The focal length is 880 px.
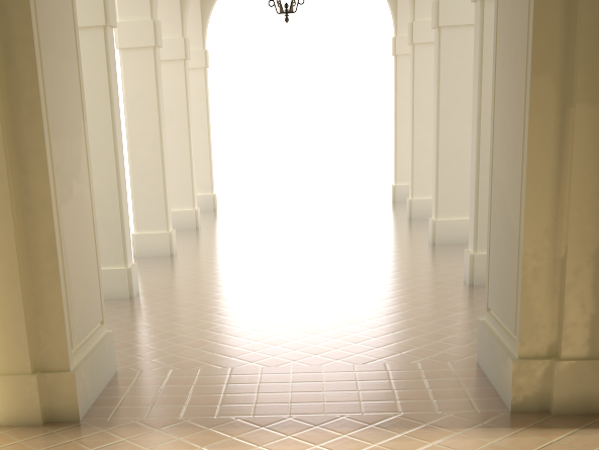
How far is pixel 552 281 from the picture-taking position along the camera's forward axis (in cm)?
697

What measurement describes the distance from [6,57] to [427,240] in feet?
35.8

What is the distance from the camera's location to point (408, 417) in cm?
699

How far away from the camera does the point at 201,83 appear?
23367 mm

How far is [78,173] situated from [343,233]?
10.7 meters

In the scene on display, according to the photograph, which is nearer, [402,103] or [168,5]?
[168,5]

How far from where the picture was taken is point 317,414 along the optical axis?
280 inches

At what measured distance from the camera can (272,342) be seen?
9.53m

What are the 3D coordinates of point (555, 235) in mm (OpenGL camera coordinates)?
(1907, -97, -6933)

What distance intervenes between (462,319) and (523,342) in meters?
3.27

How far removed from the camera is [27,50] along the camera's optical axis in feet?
22.3

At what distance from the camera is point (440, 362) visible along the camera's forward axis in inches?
336

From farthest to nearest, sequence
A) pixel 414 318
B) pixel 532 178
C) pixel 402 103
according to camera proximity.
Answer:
1. pixel 402 103
2. pixel 414 318
3. pixel 532 178

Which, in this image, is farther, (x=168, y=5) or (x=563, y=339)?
(x=168, y=5)

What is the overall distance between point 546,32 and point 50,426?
4784mm

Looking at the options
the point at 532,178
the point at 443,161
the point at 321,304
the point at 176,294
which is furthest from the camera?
the point at 443,161

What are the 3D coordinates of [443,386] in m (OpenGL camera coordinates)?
(1.27, -1.41, -7.76)

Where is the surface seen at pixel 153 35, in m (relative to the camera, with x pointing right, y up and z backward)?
(-2.50, 3.15, -15.65)

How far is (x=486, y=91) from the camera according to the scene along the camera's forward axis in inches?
471

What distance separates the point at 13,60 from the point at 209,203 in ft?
55.4

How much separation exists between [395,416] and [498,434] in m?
0.85

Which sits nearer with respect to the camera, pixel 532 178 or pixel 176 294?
pixel 532 178

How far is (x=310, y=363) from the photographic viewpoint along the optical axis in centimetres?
864
